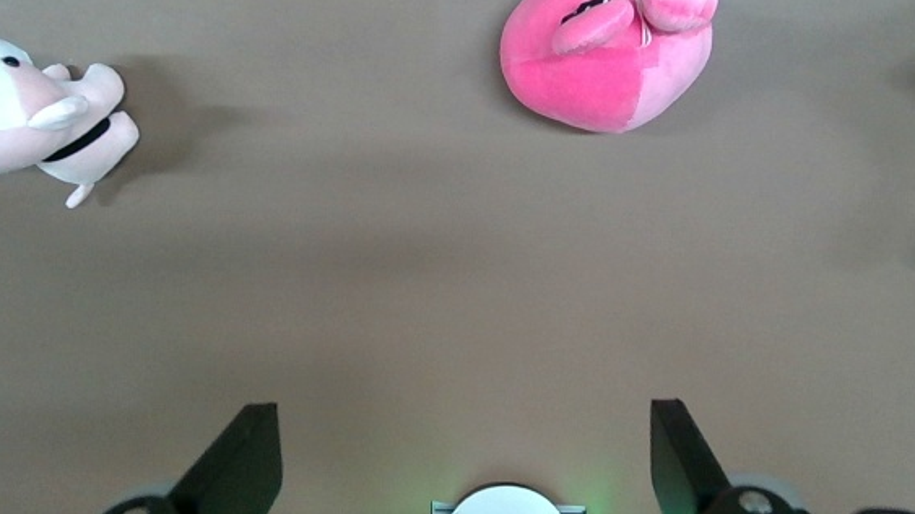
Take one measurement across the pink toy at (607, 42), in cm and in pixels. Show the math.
Physical span ≈ 16.9 cm
Edge pixels: (515, 10), (697, 75)
Apparent span = √((697 - 515)² + (75 - 10)²) = 193 px
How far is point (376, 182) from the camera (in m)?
0.666
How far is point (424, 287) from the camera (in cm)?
69.0
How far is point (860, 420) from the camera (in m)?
0.721
